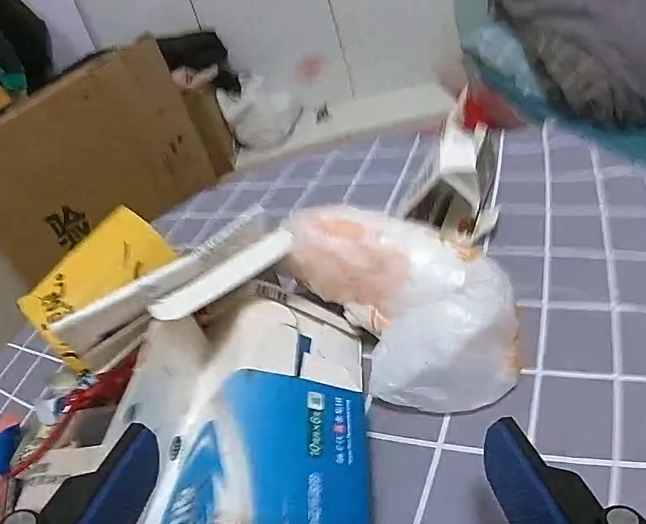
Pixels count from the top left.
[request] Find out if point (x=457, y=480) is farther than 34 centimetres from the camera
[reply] No.
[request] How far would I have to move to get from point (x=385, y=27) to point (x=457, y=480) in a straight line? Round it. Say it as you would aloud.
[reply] One hundred forty-four centimetres.
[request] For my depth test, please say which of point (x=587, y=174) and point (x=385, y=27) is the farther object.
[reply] Point (x=385, y=27).
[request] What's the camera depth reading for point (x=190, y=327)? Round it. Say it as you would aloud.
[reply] Nineteen centimetres.
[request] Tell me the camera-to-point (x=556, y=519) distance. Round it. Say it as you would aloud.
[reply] Seven centimetres.
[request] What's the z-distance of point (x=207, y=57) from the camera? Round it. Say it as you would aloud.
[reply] One hundred twenty-two centimetres.
